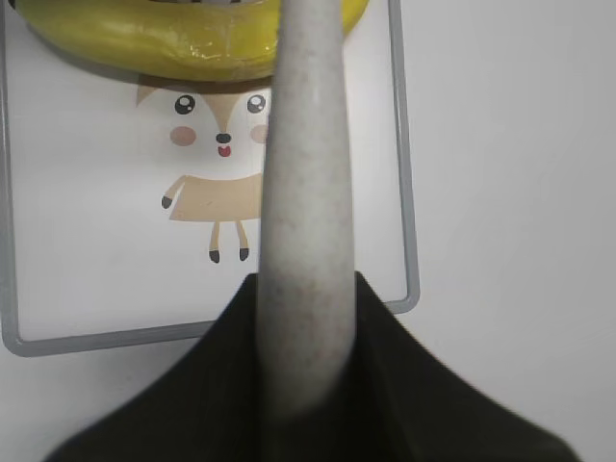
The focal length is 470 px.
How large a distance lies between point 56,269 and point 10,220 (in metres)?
0.034

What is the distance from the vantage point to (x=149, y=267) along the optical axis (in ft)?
0.832

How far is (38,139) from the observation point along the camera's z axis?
0.809 ft

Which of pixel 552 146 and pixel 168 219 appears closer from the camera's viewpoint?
pixel 168 219

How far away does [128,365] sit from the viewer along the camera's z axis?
0.840 ft

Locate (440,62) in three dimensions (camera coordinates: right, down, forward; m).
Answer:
(0.080, -0.093, 0.292)

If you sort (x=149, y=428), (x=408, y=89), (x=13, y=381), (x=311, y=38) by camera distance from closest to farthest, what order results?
(x=149, y=428) → (x=311, y=38) → (x=13, y=381) → (x=408, y=89)

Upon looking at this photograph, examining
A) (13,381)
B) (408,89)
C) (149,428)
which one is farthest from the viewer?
(408,89)

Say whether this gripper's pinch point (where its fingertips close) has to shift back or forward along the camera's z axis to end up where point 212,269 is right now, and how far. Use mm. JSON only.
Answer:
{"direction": "forward", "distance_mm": 138}

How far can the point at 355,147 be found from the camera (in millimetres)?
277

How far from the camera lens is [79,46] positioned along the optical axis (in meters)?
0.229

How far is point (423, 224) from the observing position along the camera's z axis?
0.288 m

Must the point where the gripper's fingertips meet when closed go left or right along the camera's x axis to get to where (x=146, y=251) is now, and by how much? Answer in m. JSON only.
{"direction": "left", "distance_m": 0.086}

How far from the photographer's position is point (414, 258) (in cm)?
28.1

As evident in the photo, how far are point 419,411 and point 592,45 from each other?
1.072 feet

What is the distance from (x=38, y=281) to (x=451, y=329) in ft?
0.767

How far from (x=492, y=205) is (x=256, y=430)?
24.6 cm

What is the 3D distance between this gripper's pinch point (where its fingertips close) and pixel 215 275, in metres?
0.148

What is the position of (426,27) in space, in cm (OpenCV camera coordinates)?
(7.2, -11.4, 29.1)

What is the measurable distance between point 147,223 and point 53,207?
47 mm

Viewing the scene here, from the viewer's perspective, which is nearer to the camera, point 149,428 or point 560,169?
point 149,428

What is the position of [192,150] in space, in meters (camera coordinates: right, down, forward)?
(-0.064, -0.034, 0.259)

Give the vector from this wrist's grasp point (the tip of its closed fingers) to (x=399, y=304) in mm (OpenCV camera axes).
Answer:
(54, 29, 157)

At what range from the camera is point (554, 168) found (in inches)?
12.01

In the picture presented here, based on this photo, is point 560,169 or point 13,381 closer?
point 13,381

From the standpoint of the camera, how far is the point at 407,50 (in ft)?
0.946

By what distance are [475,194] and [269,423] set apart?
241mm
